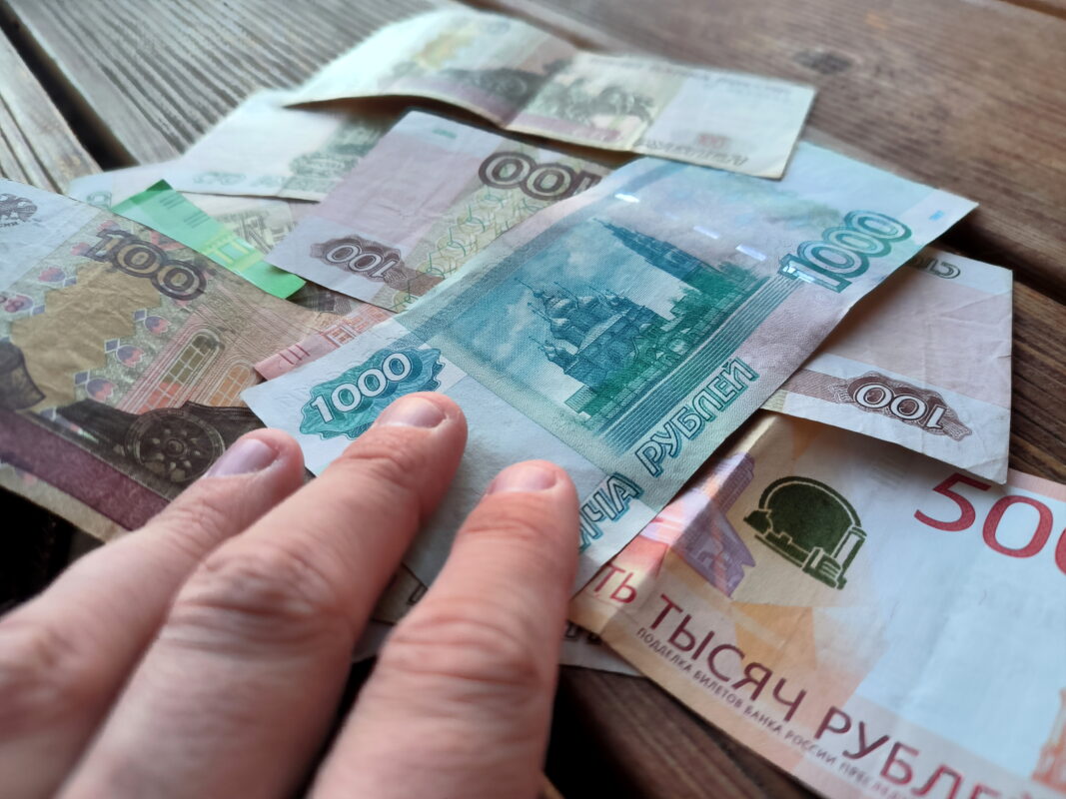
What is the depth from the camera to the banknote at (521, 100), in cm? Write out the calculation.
Edge pixels: (346, 52), (804, 124)
Real size across the view ≈ 14.0 cm
Size in the image = √((804 - 346)² + (124 - 52)²) = 464 px
Focal length ≈ 740 px
Distance from the camera = focal length · real size / size in the image = 740 · 14.0 / 464 = 22.3 cm
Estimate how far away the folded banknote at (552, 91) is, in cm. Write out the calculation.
Edge pixels: (348, 51), (805, 124)
Real size across the view ≈ 14.0 cm
Size in the image = √((805 - 348)² + (124 - 51)²) = 463 px
Distance from the camera = focal length · real size / size in the image = 740 · 14.0 / 463 = 22.4 cm
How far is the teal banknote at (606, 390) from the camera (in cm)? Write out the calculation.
Edge pixels: (407, 556), (973, 206)
Real size across the view ≈ 14.0 cm
Size in the image = √((973 - 407)² + (556 - 206)²) = 665 px
Distance from the camera = focal length · real size / size in the image = 740 · 14.0 / 665 = 15.6 cm
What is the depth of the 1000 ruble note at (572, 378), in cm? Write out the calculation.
Edge pixels: (408, 555), (975, 206)
Real size across the view ≈ 14.1 cm
Size in the image = √((975 - 408)² + (555 - 206)²) = 666 px
Distance from the camera = focal length · real size / size in the image = 740 · 14.1 / 666 = 15.7 cm
